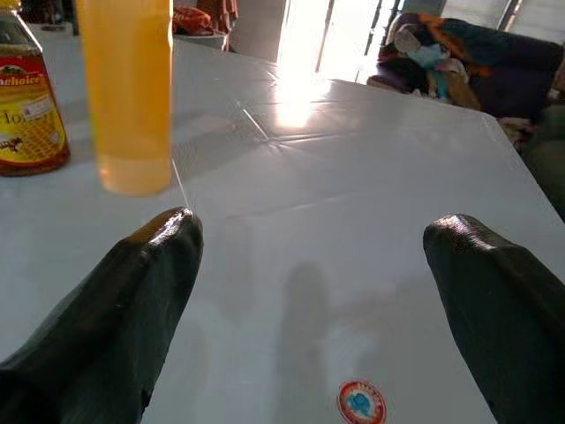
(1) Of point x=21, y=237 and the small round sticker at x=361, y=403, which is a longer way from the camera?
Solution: Point x=21, y=237
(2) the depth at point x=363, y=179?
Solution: 34.8 cm
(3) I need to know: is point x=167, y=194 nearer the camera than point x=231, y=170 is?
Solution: Yes
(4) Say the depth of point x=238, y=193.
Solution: 28.7 cm
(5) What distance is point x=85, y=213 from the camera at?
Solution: 23.3 cm
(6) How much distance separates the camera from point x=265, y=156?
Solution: 35.6 cm
